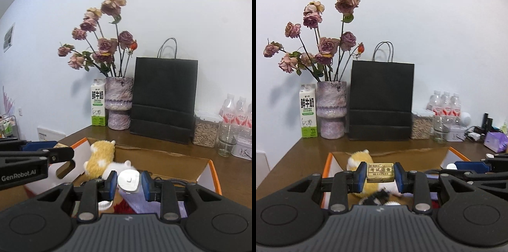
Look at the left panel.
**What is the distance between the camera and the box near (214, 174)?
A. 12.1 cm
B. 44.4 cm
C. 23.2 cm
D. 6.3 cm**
C

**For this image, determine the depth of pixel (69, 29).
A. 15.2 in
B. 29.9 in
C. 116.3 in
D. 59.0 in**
B

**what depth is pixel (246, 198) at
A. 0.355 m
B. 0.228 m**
B

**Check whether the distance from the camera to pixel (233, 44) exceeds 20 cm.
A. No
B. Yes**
B

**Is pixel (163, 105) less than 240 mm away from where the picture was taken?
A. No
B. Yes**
A

